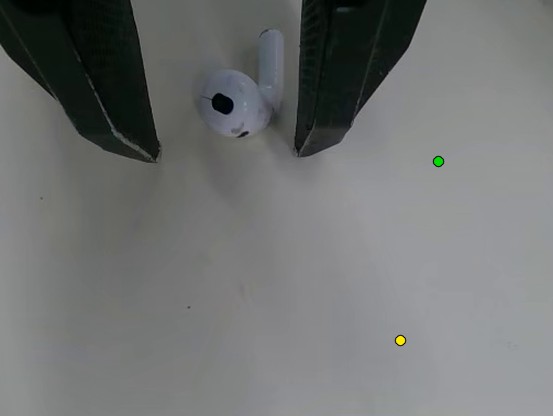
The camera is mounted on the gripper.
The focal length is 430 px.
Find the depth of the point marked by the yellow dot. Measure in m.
approximately 0.090 metres
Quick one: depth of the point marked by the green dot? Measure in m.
approximately 0.099 metres
